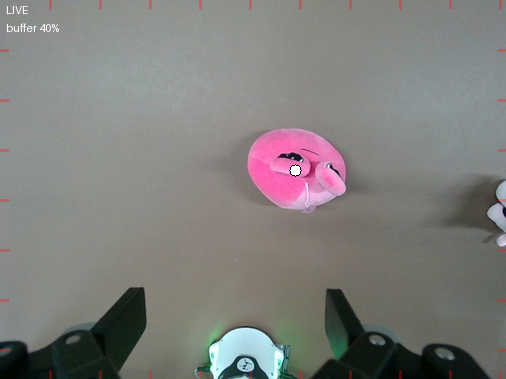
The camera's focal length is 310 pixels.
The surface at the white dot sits 12.9 inches from the gripper's fingertips.
